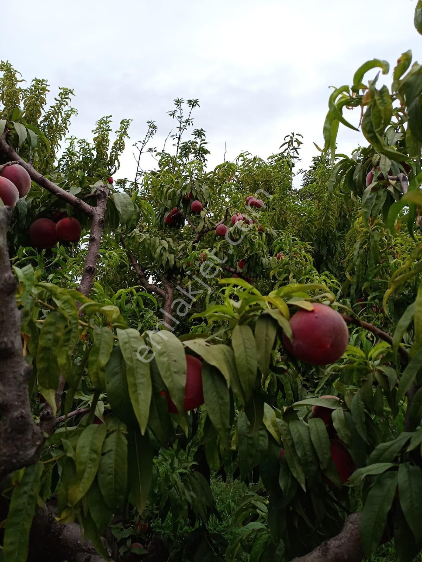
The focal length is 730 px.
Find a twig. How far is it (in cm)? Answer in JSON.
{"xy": [376, 333], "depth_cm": 93.4}
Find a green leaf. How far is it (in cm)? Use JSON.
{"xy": [136, 374], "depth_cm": 79.0}
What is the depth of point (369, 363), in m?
0.97
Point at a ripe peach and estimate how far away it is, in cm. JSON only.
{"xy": [318, 335], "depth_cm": 82.5}
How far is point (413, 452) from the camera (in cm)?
90.5
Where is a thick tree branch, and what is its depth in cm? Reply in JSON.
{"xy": [94, 241], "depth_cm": 120.6}
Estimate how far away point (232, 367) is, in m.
0.82
